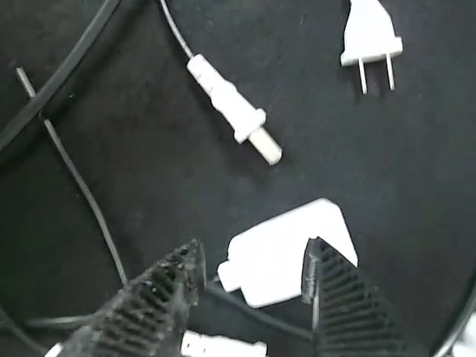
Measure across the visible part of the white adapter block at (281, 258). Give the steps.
True size ~ 6.1 cm
Edge pixels: (221, 284), (348, 230)
Apparent size = sqrt((348 - 221)**2 + (284 - 230)**2) = 138 px
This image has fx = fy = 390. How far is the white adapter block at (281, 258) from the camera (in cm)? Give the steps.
Depth = focal length * true size / apparent size = 390 * 6.1 / 138 = 17.2 cm
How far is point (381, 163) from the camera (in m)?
0.185
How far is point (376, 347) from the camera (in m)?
0.086
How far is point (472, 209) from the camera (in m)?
0.192
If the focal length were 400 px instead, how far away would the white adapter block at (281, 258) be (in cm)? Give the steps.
Depth = focal length * true size / apparent size = 400 * 6.1 / 138 = 17.7 cm
